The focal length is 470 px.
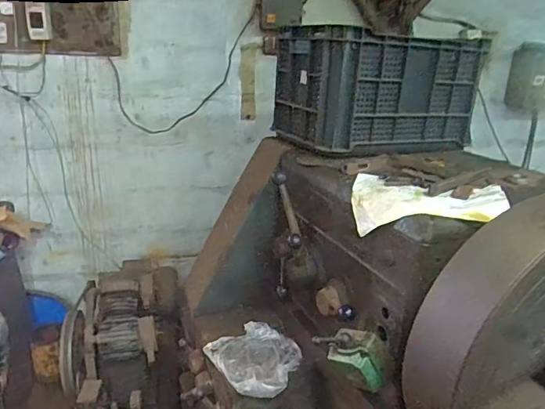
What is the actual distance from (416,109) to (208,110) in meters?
1.073

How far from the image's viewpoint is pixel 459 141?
48.83 inches

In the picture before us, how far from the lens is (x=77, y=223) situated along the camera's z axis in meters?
2.022

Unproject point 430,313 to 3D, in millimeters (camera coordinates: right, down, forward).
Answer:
(238, 165, 704)

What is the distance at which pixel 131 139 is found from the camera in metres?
1.979

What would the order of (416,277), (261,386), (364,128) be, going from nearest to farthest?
1. (416,277)
2. (261,386)
3. (364,128)

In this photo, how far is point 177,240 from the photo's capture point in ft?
7.265

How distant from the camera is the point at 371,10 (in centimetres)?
189.6

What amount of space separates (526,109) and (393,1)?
0.806 meters

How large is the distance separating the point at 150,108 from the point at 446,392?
5.420 feet

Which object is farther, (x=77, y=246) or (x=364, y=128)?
(x=77, y=246)

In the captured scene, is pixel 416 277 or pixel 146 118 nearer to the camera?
pixel 416 277

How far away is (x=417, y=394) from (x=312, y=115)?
686mm

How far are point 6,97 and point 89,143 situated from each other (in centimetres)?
34.7

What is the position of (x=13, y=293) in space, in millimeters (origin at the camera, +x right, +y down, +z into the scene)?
(-1044, 359, 1880)

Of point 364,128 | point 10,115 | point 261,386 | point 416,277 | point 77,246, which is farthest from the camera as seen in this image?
point 77,246

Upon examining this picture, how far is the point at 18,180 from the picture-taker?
1.943 meters

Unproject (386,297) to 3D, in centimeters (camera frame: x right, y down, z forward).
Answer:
(21.6, 17.6, 88.4)

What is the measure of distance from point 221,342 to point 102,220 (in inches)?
45.26

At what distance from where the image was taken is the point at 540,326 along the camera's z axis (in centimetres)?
65.6

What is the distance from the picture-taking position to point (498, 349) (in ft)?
2.125

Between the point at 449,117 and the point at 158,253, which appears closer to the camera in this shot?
the point at 449,117

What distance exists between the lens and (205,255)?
139.1 centimetres
